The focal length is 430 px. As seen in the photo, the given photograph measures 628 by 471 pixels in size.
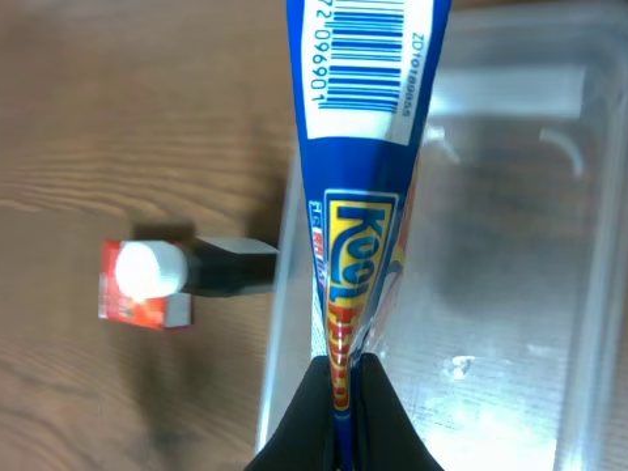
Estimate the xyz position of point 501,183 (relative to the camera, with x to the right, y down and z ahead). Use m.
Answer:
(0.108, -0.030, 0.235)

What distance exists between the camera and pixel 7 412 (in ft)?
1.755

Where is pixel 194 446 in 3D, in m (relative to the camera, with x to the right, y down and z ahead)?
(-0.100, 0.177, 0.363)

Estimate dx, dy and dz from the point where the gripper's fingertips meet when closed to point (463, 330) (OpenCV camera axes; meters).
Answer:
(0.082, 0.022, 0.150)

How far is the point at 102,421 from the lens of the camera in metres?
0.433

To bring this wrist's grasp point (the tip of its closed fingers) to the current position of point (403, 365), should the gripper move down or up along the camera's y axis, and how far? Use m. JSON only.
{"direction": "down", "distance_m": 0.048}

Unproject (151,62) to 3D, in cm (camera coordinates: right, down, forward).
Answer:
(-15.3, -16.4, 41.1)

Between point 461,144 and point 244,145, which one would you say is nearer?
point 461,144

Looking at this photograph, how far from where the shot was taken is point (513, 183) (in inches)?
9.14

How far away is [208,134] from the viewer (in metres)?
0.366

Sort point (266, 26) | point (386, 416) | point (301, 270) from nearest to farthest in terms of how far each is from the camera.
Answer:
point (386, 416), point (301, 270), point (266, 26)

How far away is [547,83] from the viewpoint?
0.224m

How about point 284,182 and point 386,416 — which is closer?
point 386,416

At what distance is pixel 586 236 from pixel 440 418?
0.134 metres

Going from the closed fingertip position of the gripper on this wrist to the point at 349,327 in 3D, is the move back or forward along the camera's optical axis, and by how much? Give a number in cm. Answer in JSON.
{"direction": "back", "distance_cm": 2.2}

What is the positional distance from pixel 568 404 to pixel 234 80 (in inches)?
12.79

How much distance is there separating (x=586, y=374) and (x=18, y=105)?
0.655 meters

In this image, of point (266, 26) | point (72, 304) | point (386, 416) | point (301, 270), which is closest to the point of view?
point (386, 416)

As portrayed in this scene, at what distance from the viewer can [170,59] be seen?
0.396 m

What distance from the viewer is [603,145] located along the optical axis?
208 millimetres

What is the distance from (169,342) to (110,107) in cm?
24.5

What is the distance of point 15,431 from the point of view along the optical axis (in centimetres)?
52.2

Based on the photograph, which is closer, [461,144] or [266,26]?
[461,144]

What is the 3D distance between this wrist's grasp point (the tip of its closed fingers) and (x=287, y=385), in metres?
0.233

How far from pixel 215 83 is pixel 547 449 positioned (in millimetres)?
353

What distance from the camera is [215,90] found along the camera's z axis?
14.33 inches
